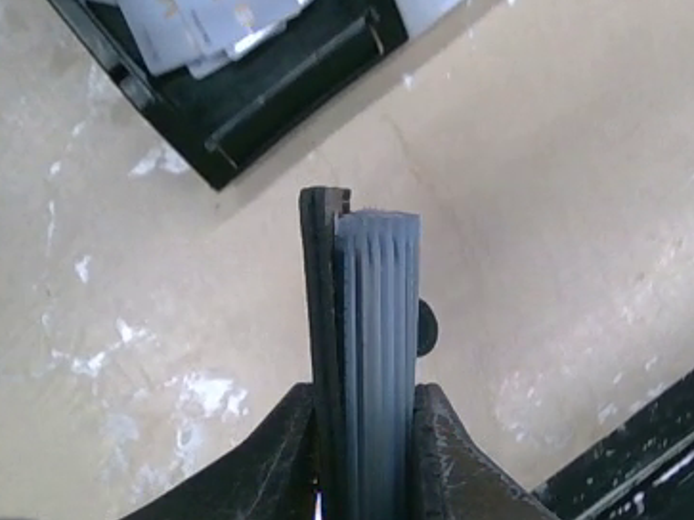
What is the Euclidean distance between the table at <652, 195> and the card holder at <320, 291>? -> Just about 343 millimeters.
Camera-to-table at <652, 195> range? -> Roughly 404 millimeters from the viewpoint.
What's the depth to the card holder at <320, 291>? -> Somewhere near 112 millimeters.
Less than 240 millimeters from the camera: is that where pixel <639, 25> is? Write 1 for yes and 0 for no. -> 0
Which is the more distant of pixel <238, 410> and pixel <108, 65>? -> Pixel <238, 410>, by depth.
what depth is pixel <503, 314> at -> That's 402 millimeters.
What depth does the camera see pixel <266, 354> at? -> Roughly 396 millimeters.
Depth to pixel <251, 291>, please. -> 394 millimeters.
